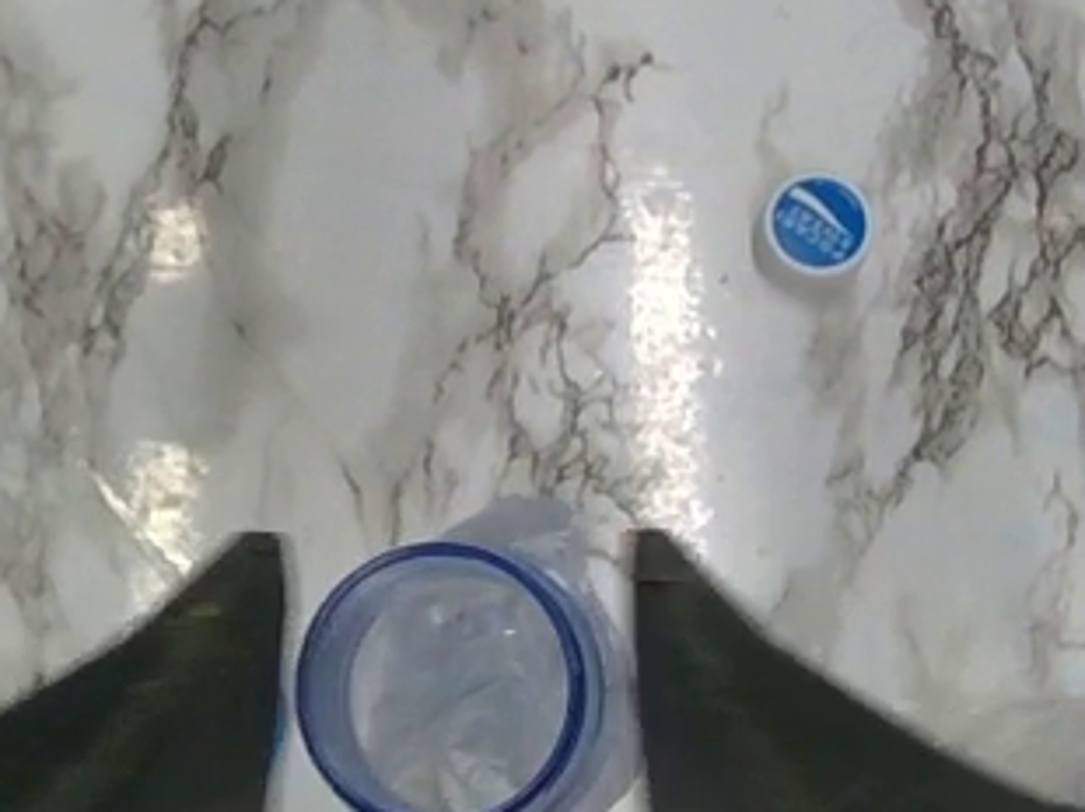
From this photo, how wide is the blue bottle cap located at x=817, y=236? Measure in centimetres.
2.7
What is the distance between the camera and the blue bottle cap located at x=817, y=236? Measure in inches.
14.0
